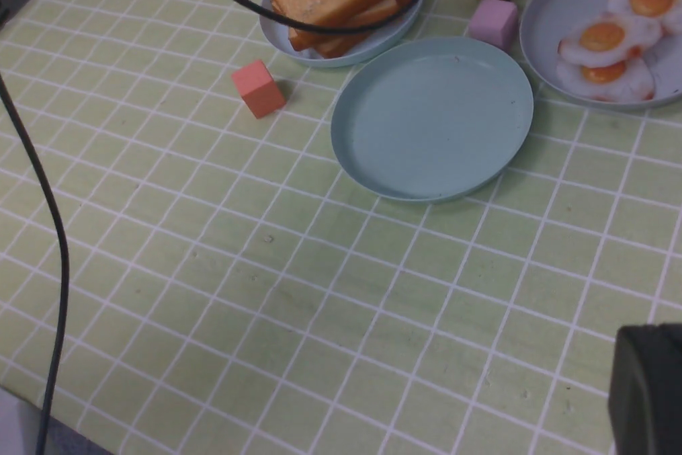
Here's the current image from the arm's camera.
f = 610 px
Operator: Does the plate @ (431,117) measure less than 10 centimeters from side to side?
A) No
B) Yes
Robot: A
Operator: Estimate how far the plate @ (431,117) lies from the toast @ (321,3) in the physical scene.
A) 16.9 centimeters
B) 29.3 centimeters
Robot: A
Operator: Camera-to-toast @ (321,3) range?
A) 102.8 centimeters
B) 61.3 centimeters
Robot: B
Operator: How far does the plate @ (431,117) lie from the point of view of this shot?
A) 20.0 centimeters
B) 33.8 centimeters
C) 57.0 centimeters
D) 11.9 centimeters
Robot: C
